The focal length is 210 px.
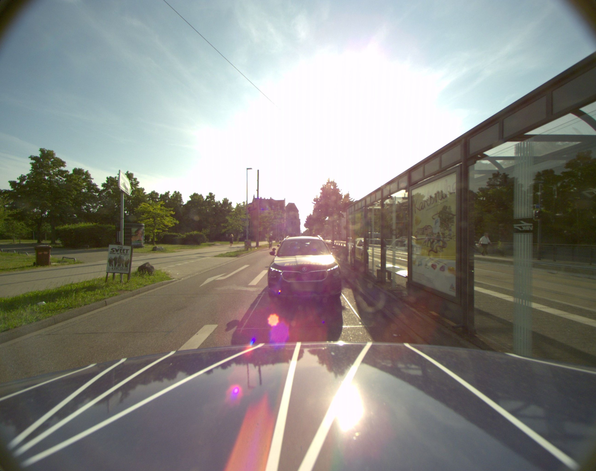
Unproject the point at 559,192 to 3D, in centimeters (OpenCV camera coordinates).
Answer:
(2494, -434, 2007)

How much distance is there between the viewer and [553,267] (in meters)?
9.59

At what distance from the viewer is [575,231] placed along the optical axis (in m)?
19.1

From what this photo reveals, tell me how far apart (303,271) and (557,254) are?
1543cm

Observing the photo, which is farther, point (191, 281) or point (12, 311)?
point (191, 281)

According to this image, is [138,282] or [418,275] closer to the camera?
[418,275]

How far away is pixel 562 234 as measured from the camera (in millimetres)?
19743

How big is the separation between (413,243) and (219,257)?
14.7 meters

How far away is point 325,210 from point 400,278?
12.1 metres

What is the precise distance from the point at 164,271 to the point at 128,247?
15.7 m

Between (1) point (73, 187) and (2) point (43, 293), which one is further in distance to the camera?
(1) point (73, 187)

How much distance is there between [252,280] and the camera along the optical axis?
813cm

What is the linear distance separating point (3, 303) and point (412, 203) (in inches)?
371

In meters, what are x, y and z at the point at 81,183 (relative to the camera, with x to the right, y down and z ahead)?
(-35.16, -8.73, 33.88)

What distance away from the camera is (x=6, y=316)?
4.22 m

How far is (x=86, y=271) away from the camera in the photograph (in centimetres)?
915

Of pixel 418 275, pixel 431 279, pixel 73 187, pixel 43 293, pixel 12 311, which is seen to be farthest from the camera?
pixel 73 187

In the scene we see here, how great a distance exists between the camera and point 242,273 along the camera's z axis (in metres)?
9.67

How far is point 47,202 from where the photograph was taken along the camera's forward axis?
2783 cm

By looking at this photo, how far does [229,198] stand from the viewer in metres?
61.9

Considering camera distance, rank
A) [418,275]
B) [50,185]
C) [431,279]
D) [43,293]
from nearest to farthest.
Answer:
[431,279] → [418,275] → [43,293] → [50,185]

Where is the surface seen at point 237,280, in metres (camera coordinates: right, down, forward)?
(-2.37, 1.67, 8.11)

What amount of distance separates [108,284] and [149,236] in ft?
112
